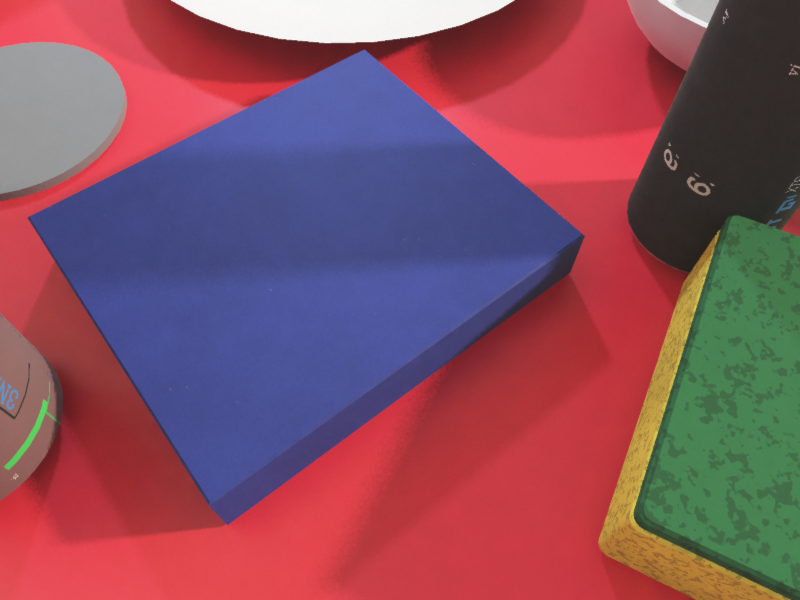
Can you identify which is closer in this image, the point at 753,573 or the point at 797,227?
the point at 753,573

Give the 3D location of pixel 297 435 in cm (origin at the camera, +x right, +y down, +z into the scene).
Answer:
(-2.9, 3.9, 18.7)

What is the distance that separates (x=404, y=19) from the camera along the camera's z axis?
307 millimetres

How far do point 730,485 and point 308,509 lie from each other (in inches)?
4.66

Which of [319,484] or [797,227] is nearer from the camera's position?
[319,484]

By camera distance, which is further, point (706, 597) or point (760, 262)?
point (760, 262)

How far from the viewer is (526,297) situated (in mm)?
232

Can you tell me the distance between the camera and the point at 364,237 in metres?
0.225

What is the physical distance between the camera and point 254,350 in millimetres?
201

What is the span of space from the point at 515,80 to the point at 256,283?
167 mm

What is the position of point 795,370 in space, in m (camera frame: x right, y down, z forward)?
(0.110, 0.020, 0.181)

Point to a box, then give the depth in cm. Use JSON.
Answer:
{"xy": [301, 270], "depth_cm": 21.7}

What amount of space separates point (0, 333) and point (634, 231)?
0.215m

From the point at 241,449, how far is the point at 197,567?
3.9cm

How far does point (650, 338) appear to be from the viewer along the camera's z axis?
23.2 centimetres

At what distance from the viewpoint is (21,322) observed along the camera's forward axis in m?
0.234

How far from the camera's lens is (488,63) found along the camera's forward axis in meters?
0.311

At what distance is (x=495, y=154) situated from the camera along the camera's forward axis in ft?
0.916
